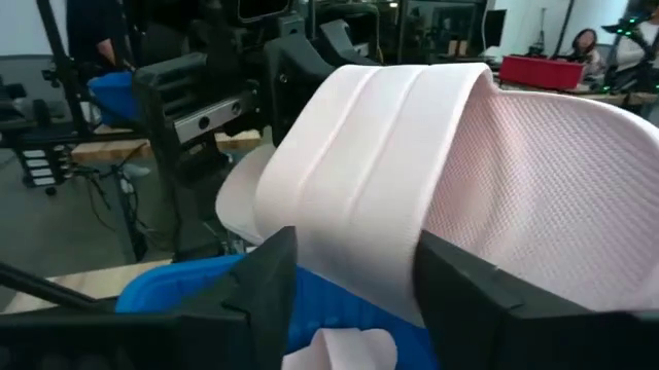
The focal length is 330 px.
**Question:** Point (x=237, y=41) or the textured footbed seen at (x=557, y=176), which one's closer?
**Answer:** textured footbed seen at (x=557, y=176)

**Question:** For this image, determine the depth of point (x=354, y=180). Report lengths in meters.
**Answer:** 0.111

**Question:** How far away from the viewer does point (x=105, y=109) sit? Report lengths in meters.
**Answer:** 1.619

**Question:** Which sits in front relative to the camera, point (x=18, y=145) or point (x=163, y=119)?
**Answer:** point (x=163, y=119)

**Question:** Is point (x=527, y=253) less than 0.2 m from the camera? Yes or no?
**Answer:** Yes

